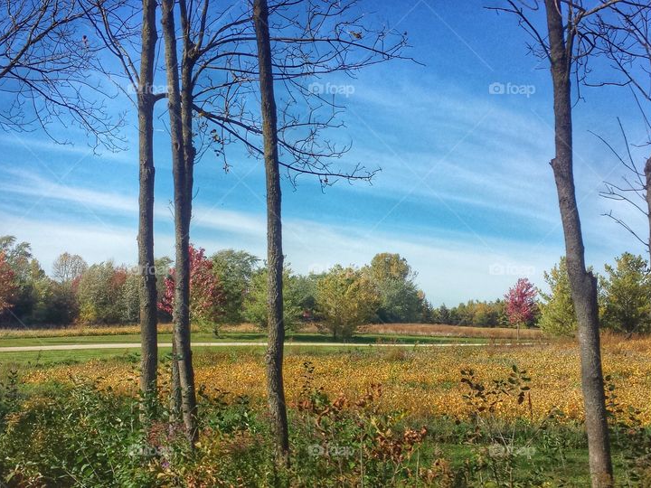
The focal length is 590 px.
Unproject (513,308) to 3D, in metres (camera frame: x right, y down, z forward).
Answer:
(14.98, 5.17, 47.78)

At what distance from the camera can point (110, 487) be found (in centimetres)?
478

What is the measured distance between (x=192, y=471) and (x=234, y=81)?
18.9ft

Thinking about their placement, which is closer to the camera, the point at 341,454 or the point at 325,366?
the point at 341,454

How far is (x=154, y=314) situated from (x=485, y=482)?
428 centimetres

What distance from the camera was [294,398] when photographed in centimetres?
948

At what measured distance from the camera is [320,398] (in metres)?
5.23

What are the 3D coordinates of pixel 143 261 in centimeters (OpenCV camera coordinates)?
(-220, 21, 714)

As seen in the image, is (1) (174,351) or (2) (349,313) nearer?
(1) (174,351)

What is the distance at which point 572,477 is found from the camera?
655 cm

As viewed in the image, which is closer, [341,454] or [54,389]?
[341,454]

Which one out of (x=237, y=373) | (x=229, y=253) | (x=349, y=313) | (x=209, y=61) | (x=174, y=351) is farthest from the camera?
(x=229, y=253)

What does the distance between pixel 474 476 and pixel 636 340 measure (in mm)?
26986

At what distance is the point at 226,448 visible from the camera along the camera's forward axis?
4681 mm

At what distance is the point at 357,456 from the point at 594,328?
2119mm

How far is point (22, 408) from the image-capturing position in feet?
26.7

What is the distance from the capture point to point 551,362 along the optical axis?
773 inches

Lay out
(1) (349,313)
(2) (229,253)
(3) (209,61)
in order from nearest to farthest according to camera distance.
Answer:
(3) (209,61) < (1) (349,313) < (2) (229,253)

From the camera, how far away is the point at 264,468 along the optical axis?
467 centimetres

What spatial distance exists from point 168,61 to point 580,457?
7.26 m

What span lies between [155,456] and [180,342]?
2033mm

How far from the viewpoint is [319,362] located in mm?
18609

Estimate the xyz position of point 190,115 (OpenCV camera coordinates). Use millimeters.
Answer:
(-1717, -1635, 7506)
